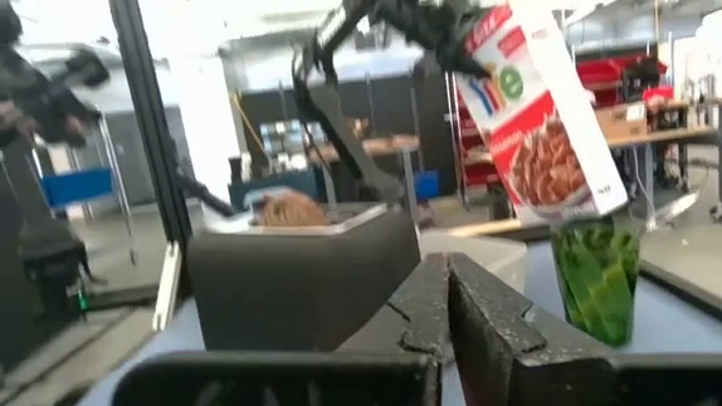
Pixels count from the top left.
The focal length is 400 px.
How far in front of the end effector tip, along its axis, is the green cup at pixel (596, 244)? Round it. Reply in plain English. The fingertips would draw level with the green cup after a forward move of 28 centimeters.
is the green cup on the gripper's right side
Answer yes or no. Yes
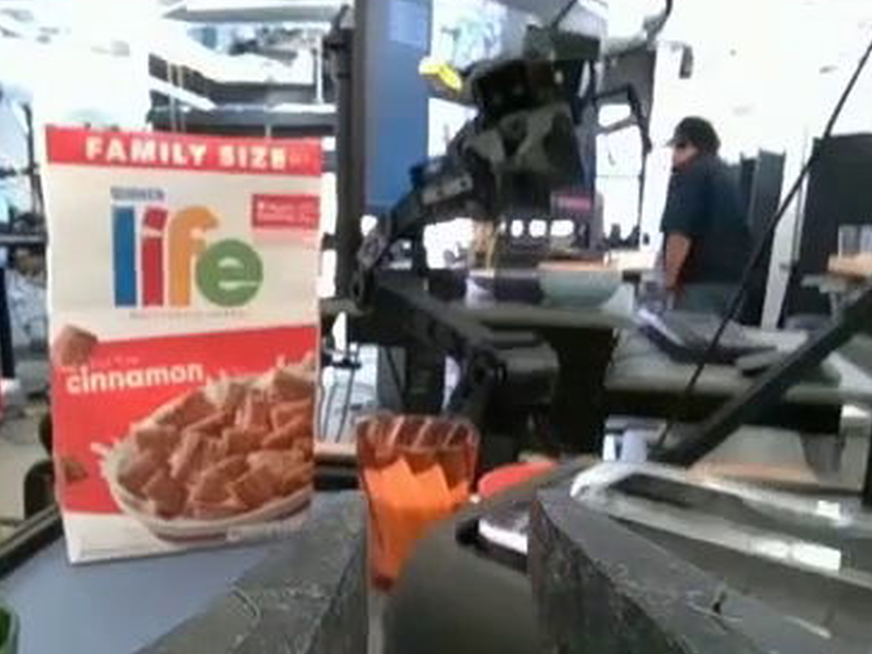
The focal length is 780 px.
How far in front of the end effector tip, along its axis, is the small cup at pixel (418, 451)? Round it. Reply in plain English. The fingertips would draw level with the small cup at pixel (418, 451) after a forward move of 39 centimeters.
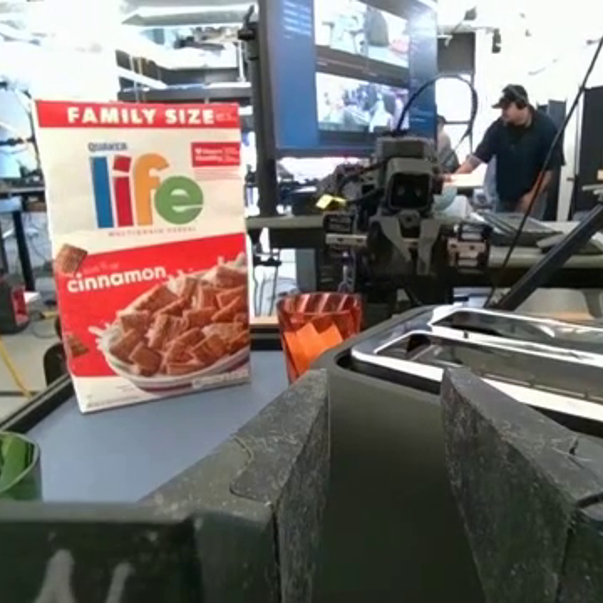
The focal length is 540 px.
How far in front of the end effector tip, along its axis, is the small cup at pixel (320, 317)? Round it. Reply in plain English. The fingertips would draw level with the small cup at pixel (320, 317) after a forward move of 40 centimeters.
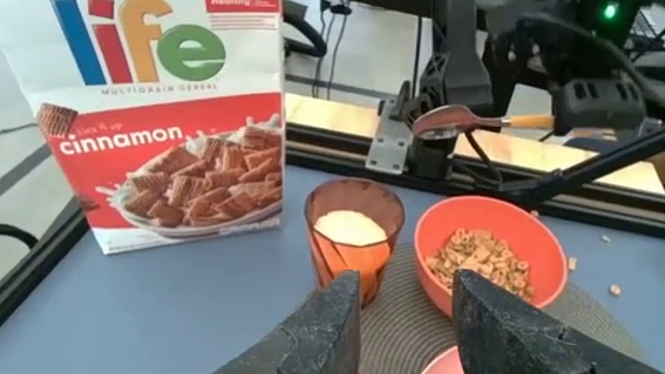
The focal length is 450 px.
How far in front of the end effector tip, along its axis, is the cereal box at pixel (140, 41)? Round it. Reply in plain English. The fingertips would draw level with the cereal box after a forward move of 25 centimeters.
